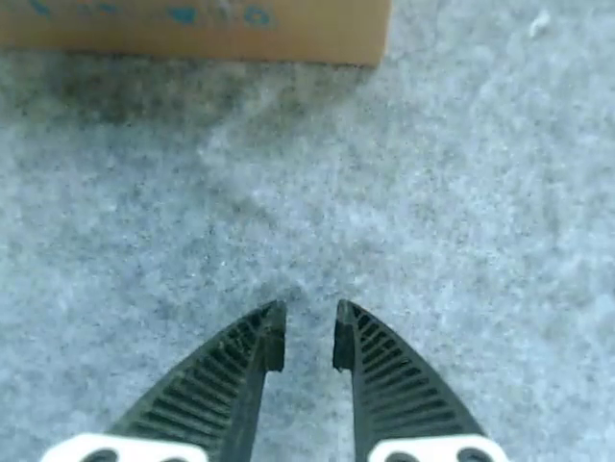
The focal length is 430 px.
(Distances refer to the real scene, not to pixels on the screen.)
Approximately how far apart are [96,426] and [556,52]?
0.614 feet

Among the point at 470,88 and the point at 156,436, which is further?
the point at 470,88

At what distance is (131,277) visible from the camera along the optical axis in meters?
0.139

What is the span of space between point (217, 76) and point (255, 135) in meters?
0.025

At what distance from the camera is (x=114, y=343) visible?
13.6 cm

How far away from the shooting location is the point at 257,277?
137mm

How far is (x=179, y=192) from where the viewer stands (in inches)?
5.61

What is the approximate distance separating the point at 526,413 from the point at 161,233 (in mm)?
123

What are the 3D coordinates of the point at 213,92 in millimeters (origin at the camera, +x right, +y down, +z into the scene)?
(-36, -47, 147)

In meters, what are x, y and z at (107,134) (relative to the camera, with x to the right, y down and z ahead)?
(-0.072, -0.033, 0.147)

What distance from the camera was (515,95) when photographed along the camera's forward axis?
0.140 m

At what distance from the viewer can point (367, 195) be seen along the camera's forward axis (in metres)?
0.138

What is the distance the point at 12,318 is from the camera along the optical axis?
140 millimetres

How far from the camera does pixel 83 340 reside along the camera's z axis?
137 millimetres

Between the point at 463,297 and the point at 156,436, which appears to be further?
the point at 463,297

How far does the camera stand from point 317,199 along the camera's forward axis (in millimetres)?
139

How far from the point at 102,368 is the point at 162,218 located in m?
0.050

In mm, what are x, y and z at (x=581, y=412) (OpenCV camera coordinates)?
(76, 52, 125)

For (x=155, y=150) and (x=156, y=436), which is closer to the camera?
(x=156, y=436)

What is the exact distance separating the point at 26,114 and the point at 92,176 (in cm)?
3.5
